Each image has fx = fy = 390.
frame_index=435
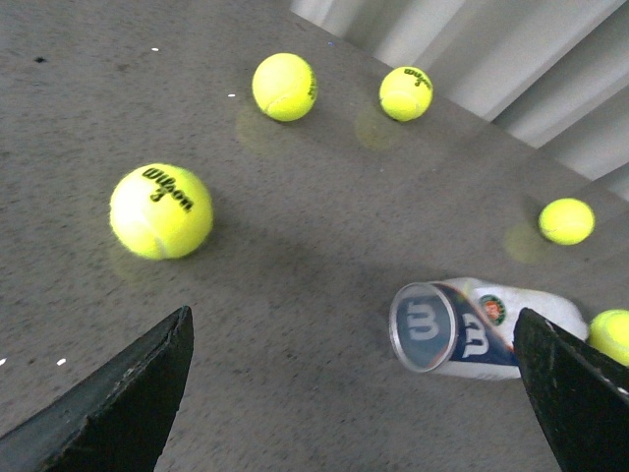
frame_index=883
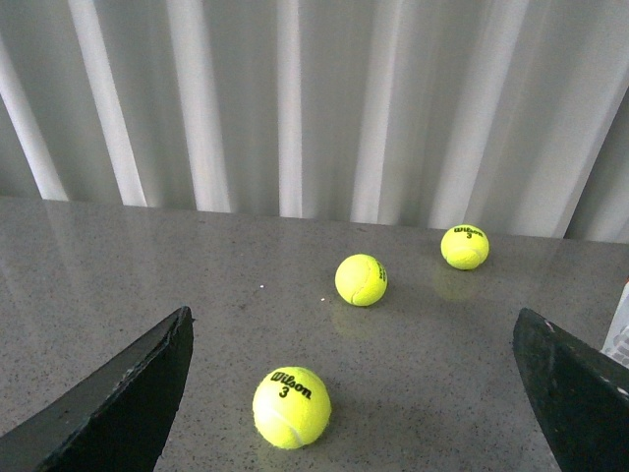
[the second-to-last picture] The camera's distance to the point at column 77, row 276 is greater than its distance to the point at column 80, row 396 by 19.6 centimeters.
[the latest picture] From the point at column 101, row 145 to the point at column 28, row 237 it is 19.8 centimeters.
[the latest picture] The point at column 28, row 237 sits 62.3 centimeters from the camera.
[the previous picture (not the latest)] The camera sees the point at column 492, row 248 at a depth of 50.8 centimeters.
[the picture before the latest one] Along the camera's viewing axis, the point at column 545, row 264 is 55.1 centimeters out.
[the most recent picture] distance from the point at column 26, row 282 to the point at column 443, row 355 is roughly 55.4 centimeters
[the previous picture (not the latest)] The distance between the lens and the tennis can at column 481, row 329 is 31.8 centimeters.
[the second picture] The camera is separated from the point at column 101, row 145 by 69.7 centimeters.
